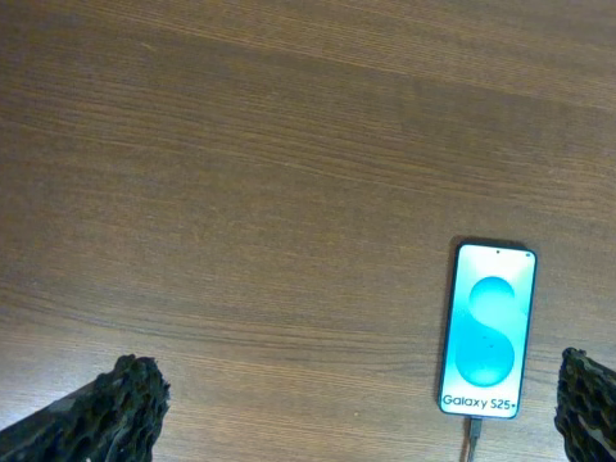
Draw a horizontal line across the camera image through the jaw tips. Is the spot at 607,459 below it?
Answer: yes
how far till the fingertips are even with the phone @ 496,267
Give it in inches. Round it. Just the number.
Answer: 10
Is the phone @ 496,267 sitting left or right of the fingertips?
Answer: right
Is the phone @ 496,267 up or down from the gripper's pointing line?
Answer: down
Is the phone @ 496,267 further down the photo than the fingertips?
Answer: no
